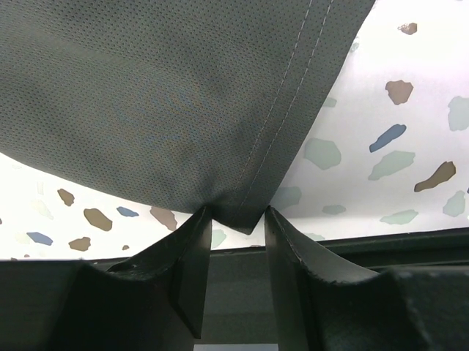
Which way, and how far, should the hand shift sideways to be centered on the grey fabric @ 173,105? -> 2.6 centimeters left or so.
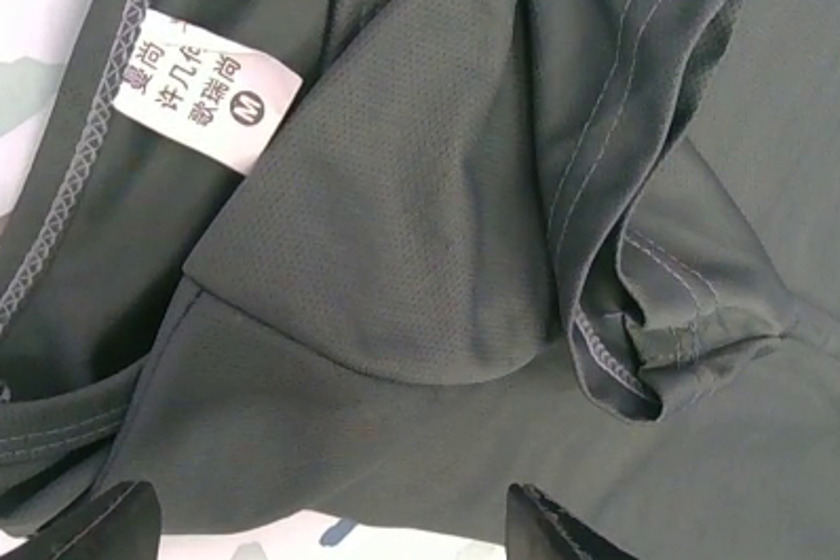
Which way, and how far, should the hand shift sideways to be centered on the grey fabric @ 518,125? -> 4.1 centimeters right or so.
